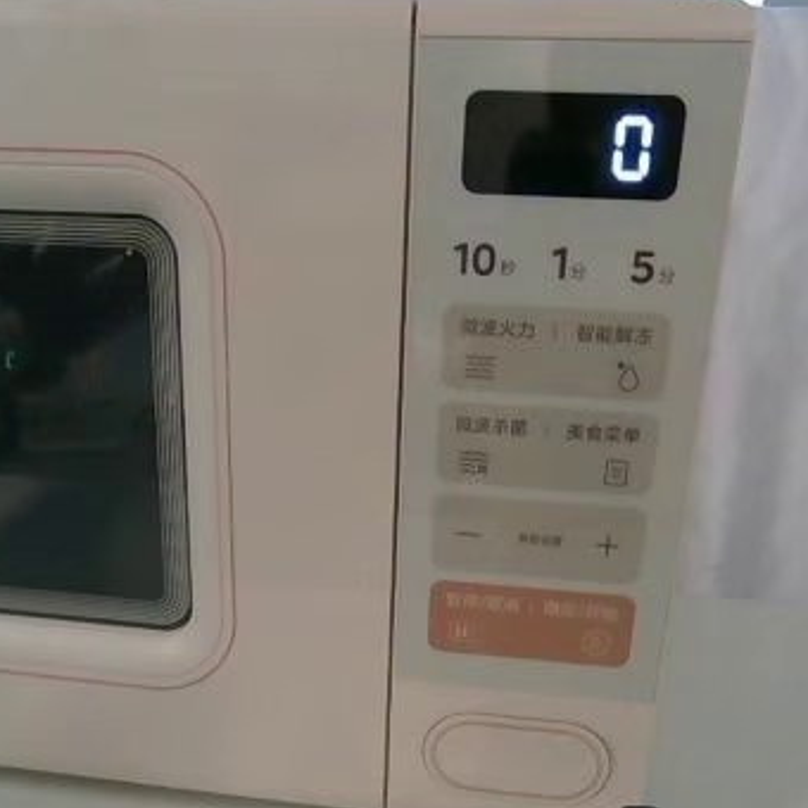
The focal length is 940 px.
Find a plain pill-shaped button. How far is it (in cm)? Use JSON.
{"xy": [521, 756], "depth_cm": 28.9}
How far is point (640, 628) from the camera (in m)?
0.27
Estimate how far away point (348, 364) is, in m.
0.25
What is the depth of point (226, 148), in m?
0.24
